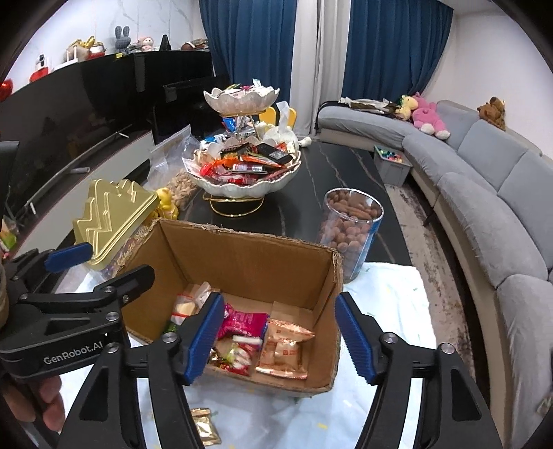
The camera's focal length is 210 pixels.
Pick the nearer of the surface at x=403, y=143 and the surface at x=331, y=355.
the surface at x=331, y=355
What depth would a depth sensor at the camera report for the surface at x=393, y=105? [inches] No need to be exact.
about 64 inches
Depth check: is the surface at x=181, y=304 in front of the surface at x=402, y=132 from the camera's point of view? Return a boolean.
true
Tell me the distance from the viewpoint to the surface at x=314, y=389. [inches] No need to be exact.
about 5 inches
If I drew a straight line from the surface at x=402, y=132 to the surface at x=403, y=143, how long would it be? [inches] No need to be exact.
about 4 inches
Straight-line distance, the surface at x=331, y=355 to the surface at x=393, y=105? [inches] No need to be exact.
about 92 inches
